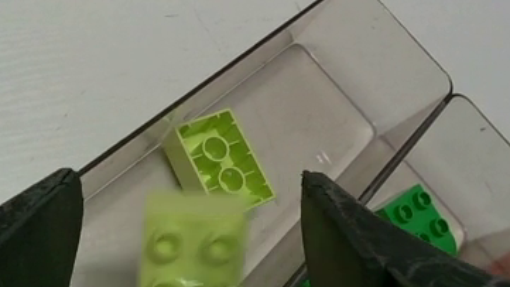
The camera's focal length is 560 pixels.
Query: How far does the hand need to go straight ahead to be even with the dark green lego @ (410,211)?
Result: To be level with the dark green lego @ (410,211), the gripper must still advance 2.4 inches.
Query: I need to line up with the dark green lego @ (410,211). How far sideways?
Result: The lateral offset of the dark green lego @ (410,211) from the gripper fingertips is 4.2 inches to the right.
